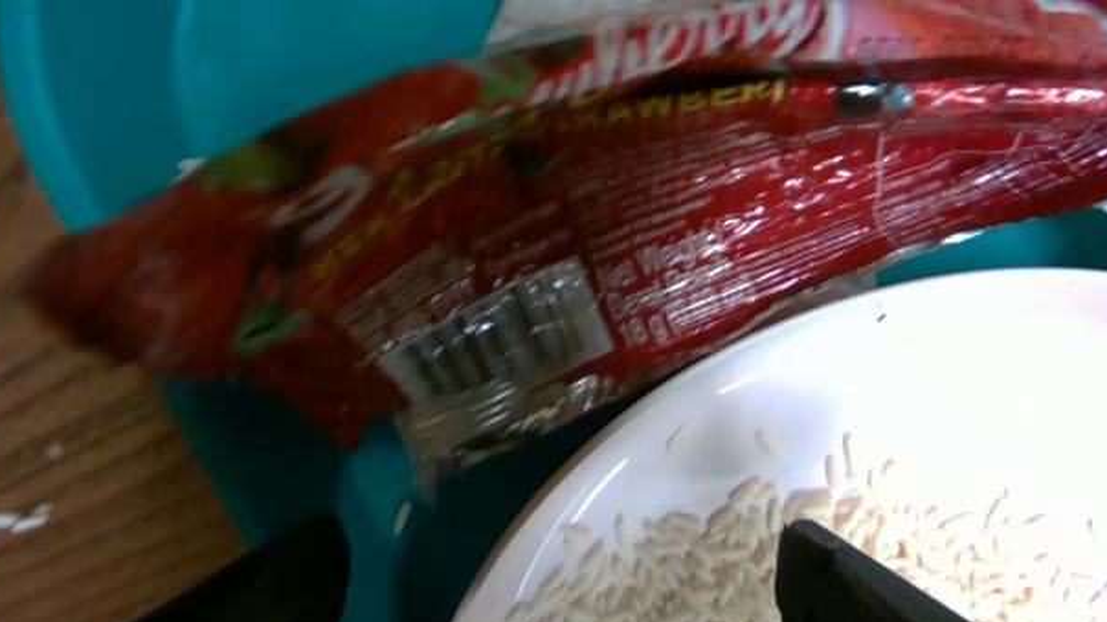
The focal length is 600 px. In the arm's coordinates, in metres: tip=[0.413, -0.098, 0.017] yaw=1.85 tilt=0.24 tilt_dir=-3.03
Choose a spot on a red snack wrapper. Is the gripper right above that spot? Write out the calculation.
Red snack wrapper: pixel (503, 235)
Going straight down, the gripper lands at: (558, 515)
Offset right in the image ≈ -0.008 m
Offset up in the image ≈ 0.049 m
Image right, in the arm's axes = (cos(yaw), sin(yaw)) = (cos(1.85), sin(1.85)) = (-0.276, 0.961)
Image up, in the arm's axes = (-sin(yaw), cos(yaw)) = (-0.961, -0.276)
Move = offset right × image right + offset up × image up = -0.008 × (-0.276, 0.961) + 0.049 × (-0.961, -0.276) = (-0.045, -0.021) m
Target = tip + move = (0.413, -0.098) + (-0.045, -0.021) = (0.368, -0.119) m
Distance to move = √((-0.045)² + (-0.021)²) = 0.050 m
Lined up (within 0.02 m)? 0.050 ≥ 0.02, so no
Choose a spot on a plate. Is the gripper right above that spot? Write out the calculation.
Plate: pixel (973, 373)
Going straight down, the gripper lands at: (558, 515)
Offset right in the image ≈ 0.072 m
Offset up in the image ≈ 0.025 m
Image right, in the arm's axes = (cos(yaw), sin(yaw)) = (cos(1.85), sin(1.85)) = (-0.276, 0.961)
Image up, in the arm's axes = (-sin(yaw), cos(yaw)) = (-0.961, -0.276)
Move = offset right × image right + offset up × image up = 0.072 × (-0.276, 0.961) + 0.025 × (-0.961, -0.276) = (-0.044, 0.062) m
Target = tip + move = (0.413, -0.098) + (-0.044, 0.062) = (0.369, -0.036) m
Distance to move = √((-0.044)² + 0.062²) = 0.076 m
Lined up (within 0.02 m)? 0.076 ≥ 0.02, so no
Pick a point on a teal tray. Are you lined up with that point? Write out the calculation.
Teal tray: pixel (145, 81)
Going straight down, the gripper lands at: (558, 515)
Offset right in the image ≈ -0.065 m
Offset up in the image ≈ 0.072 m
Image right, in the arm's axes = (cos(yaw), sin(yaw)) = (cos(1.85), sin(1.85)) = (-0.276, 0.961)
Image up, in the arm's axes = (-sin(yaw), cos(yaw)) = (-0.961, -0.276)
Move = offset right × image right + offset up × image up = -0.065 × (-0.276, 0.961) + 0.072 × (-0.961, -0.276) = (-0.051, -0.082) m
Target = tip + move = (0.413, -0.098) + (-0.051, -0.082) = (0.362, -0.180) m
Distance to move = √((-0.051)² + (-0.082)²) = 0.097 m
Lined up (within 0.02 m)? 0.097 ≥ 0.02, so no
